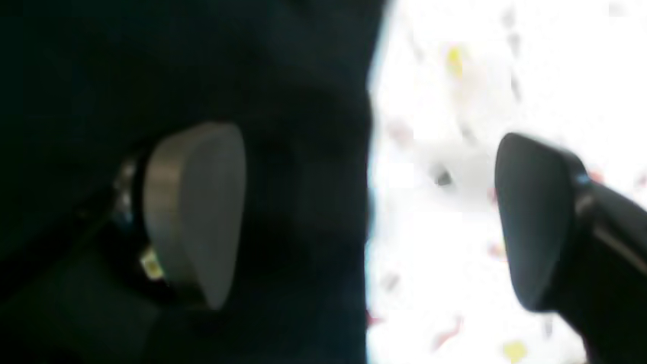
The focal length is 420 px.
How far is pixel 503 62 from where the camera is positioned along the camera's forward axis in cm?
14.9

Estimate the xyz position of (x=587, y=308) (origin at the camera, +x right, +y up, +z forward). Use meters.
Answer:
(0.046, -0.022, 0.068)

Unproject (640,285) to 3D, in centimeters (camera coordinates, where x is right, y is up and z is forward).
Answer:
(4.6, -1.5, 5.6)

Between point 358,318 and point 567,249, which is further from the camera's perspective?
point 358,318

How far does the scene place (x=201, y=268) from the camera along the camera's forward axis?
0.081 meters

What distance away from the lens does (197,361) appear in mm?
178

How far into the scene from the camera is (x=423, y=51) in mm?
149

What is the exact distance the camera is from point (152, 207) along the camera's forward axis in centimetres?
7.4

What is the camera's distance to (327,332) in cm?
17.4

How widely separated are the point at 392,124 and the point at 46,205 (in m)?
0.133

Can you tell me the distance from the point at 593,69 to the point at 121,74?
0.562 feet

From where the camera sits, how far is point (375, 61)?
0.494 feet

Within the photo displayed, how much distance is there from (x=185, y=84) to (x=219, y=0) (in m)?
0.031

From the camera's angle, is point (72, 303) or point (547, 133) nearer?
point (72, 303)

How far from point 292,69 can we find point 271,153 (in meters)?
0.031

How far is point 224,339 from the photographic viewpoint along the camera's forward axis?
0.176m

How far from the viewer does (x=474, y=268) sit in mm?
166

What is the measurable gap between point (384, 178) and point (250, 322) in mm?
81

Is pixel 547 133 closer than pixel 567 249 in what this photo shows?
No

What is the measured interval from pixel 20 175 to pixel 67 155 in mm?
19

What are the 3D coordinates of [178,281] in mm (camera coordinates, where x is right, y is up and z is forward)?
(-26, -18, 80)
